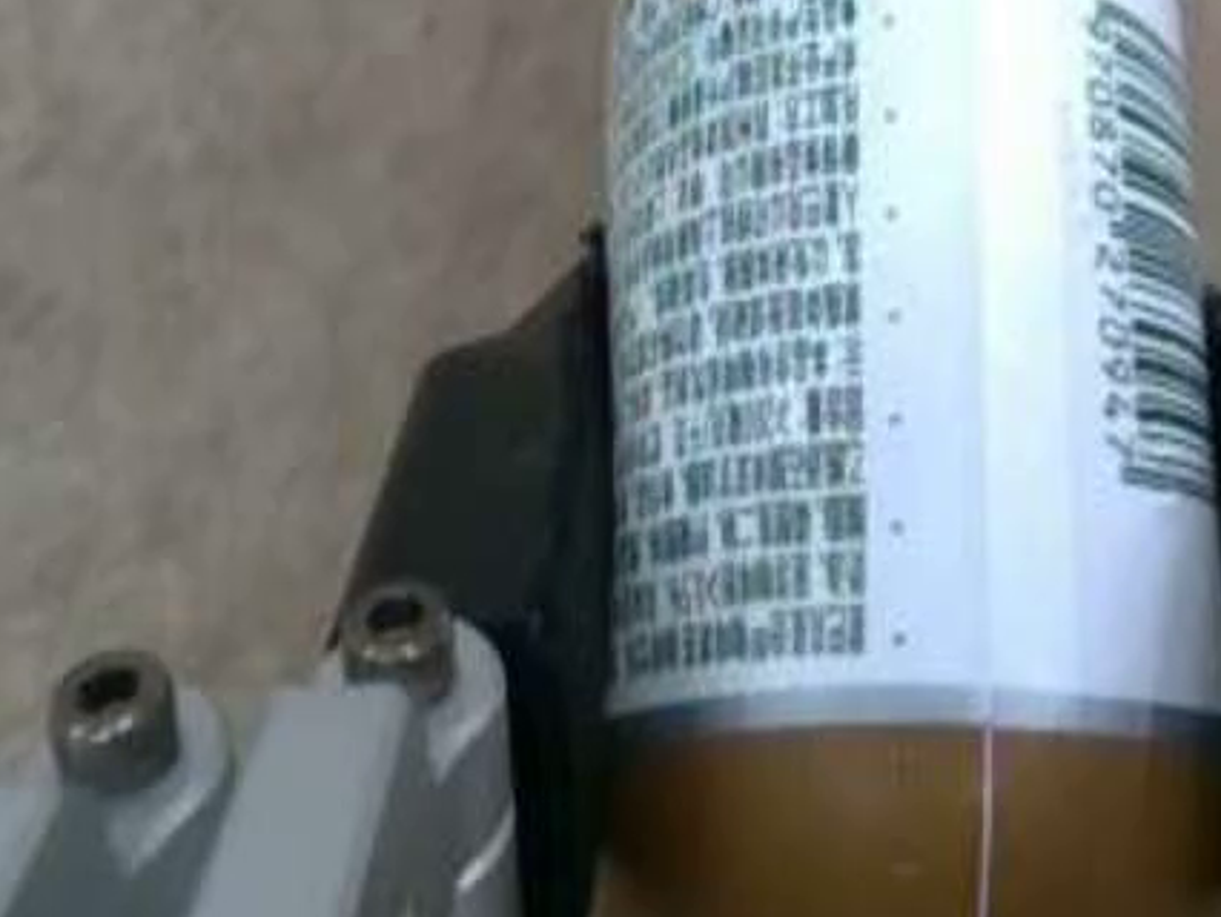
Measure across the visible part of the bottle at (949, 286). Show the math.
Real span ~ 4.6 cm
Endpoints: (611, 286), (1196, 286)
Apparent span = 1196 - 611 = 585 px
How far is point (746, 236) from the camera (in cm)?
10.3
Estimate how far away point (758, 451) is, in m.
0.099
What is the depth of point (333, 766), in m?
0.073
